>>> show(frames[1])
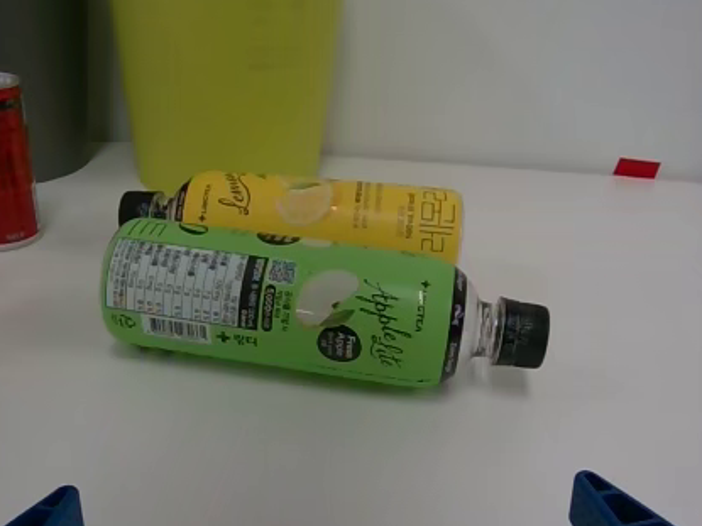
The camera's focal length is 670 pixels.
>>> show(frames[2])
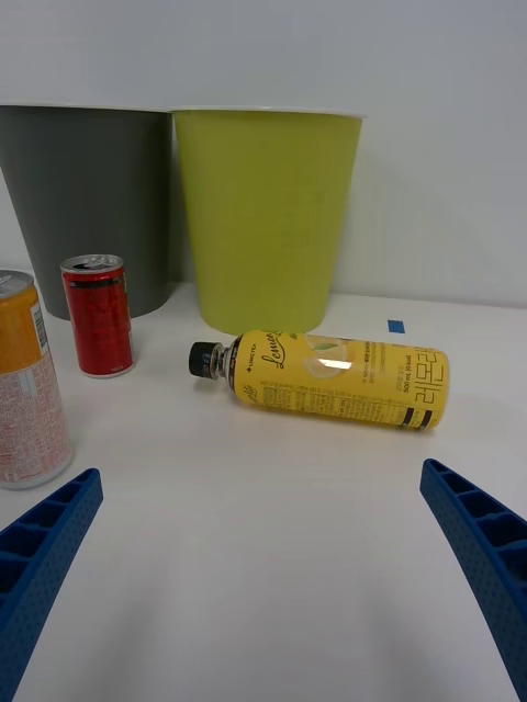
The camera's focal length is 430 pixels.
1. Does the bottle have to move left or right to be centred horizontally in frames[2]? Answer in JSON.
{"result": "left"}
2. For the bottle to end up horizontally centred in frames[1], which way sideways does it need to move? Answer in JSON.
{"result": "right"}
